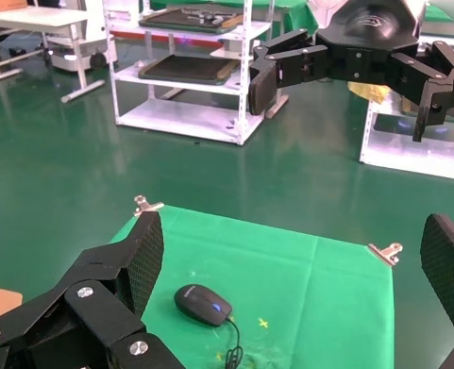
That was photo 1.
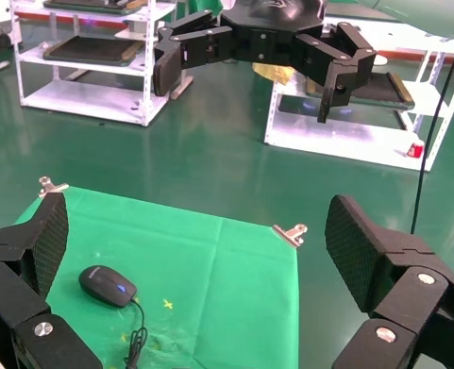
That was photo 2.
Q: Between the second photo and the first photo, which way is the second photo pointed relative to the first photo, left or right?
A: right
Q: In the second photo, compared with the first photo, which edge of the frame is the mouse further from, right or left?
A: right
